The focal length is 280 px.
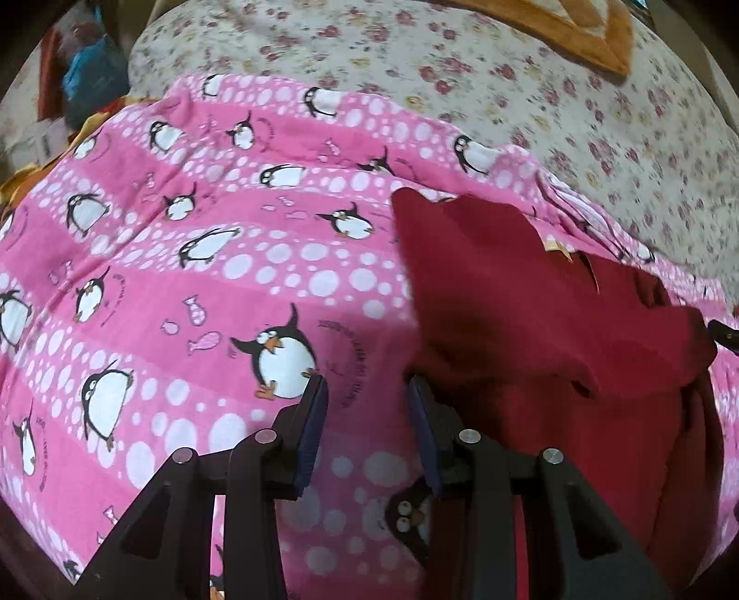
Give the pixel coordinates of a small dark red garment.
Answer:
(544,314)

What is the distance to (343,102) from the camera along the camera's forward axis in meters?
0.267

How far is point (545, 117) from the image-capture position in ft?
0.860

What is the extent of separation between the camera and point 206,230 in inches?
8.38

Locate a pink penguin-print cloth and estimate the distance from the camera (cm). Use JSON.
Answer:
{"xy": [208, 258], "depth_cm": 18.0}

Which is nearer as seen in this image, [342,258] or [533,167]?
[342,258]

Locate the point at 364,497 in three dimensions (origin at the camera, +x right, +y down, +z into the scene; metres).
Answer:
(-0.002, 0.081, 0.103)

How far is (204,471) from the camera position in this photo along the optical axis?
6.3 cm

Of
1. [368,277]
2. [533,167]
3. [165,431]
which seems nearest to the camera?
[165,431]

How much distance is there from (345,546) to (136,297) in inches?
8.03

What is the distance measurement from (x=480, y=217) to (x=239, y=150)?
294 mm

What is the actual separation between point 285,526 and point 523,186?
1.213 ft

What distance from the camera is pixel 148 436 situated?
0.098m

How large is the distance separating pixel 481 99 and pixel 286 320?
348mm

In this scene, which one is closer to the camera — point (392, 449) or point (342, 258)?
point (392, 449)

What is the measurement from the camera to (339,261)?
0.199 meters

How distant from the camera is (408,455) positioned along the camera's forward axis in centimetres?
11.7

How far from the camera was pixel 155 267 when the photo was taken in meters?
0.178

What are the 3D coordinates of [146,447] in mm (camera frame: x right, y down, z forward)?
(-109, 68, 95)
